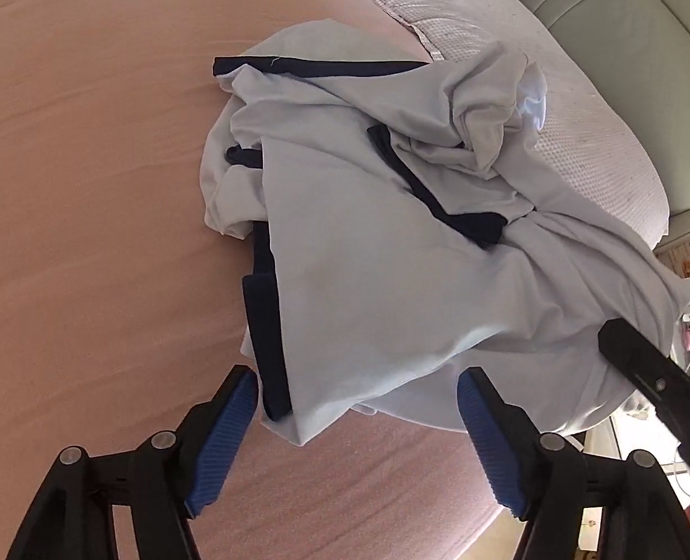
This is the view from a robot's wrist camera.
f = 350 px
**Question:** Where along the depth axis is point (292, 50), counting from the camera?
**Answer:** Approx. 7.7 in

**Question:** How much distance separates the camera from point (452, 515)?
**Answer:** Approx. 6.3 in

**Question:** distance camera point (81, 203)
**Answer:** Approx. 5.3 in

**Question:** Compare the depth of point (214, 477) and point (214, 128); which is closer to the camera?
**Answer:** Point (214, 477)

**Question:** Does point (279, 413) lie beyond 6 in of the camera?
**Answer:** No

